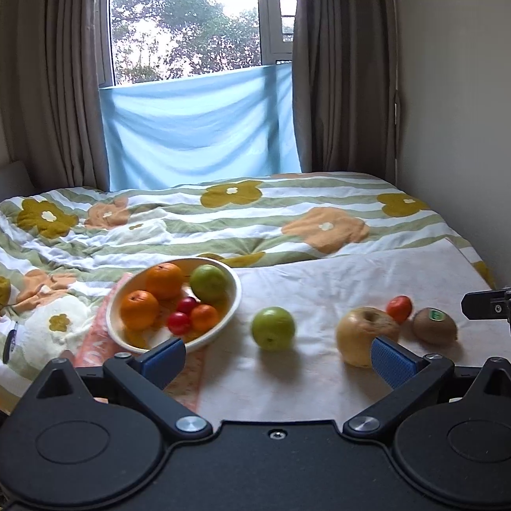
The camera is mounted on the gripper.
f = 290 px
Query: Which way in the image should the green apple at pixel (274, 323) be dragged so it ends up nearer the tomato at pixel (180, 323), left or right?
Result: left
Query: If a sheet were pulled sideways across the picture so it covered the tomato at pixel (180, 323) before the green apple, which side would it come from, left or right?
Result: left
